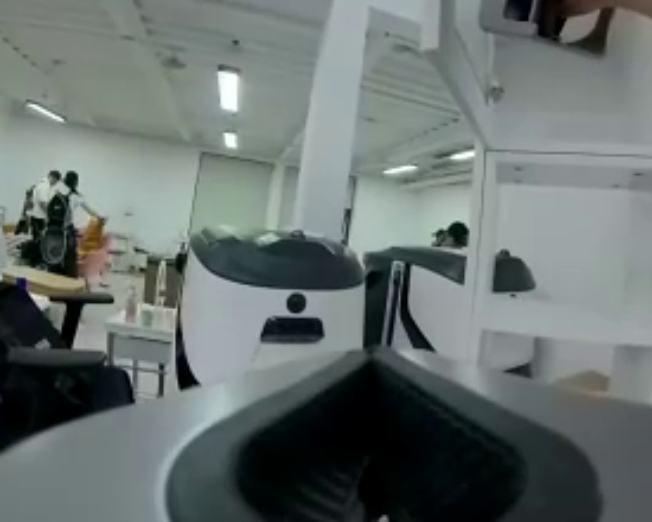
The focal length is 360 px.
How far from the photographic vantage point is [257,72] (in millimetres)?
3176

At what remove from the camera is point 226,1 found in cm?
206.3

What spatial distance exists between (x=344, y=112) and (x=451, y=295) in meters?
1.049

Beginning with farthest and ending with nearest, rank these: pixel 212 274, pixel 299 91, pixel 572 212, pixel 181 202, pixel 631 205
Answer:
1. pixel 181 202
2. pixel 299 91
3. pixel 572 212
4. pixel 212 274
5. pixel 631 205

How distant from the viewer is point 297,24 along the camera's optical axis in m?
2.274

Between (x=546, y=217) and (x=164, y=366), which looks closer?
(x=546, y=217)

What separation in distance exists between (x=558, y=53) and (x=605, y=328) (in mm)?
563

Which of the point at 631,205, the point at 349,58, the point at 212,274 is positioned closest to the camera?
the point at 631,205

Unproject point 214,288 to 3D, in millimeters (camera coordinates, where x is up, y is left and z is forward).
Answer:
(-73, 281, 911)

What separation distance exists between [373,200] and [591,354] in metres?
4.271

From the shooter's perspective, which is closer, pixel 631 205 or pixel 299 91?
pixel 631 205

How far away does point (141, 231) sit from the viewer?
204.78 inches

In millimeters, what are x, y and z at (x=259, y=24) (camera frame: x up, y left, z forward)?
(1774, 553, 2340)

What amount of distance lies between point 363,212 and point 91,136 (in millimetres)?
4385

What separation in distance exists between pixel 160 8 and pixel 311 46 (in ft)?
4.135

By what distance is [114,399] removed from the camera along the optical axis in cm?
111.4

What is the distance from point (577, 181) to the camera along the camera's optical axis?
20.09 inches

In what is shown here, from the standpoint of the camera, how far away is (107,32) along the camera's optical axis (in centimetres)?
248.9

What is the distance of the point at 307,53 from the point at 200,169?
9.859 feet

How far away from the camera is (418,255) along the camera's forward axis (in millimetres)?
1345

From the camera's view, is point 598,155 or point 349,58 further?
point 349,58

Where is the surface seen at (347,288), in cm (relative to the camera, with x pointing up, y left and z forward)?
(-7.6, -5.8, 99.9)

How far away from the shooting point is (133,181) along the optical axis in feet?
16.674
